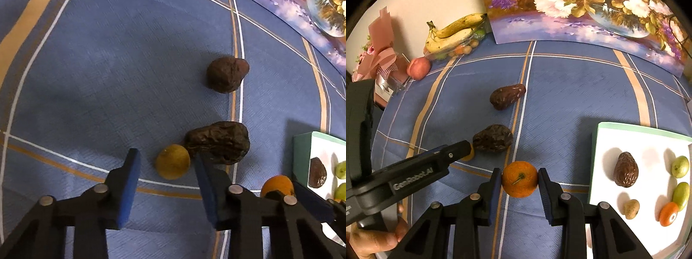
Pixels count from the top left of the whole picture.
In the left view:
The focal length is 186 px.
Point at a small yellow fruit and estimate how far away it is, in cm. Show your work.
Location: (172, 161)
Edge pixels: (157, 172), (188, 152)
Size in pixels = √((188 - 157)² + (172 - 152)²) = 37 px
Real size ≈ 2.6 cm
Depth = focal length · real size / size in pixels = 186 · 2.6 / 37 = 13.1 cm
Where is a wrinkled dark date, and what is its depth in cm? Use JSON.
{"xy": [219, 141], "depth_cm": 13.8}
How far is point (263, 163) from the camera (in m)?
0.17
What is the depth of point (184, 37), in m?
0.18
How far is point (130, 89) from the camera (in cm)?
14.8
